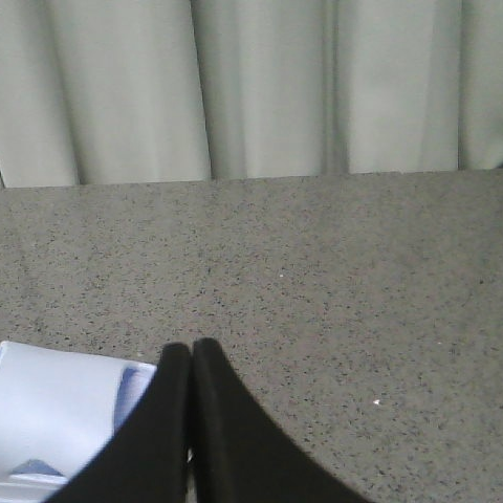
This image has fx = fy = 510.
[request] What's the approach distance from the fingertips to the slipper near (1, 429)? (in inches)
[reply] roughly 5.0 in
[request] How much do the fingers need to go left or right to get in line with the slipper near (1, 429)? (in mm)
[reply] left: 101 mm
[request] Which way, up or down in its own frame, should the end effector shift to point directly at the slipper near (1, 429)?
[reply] down
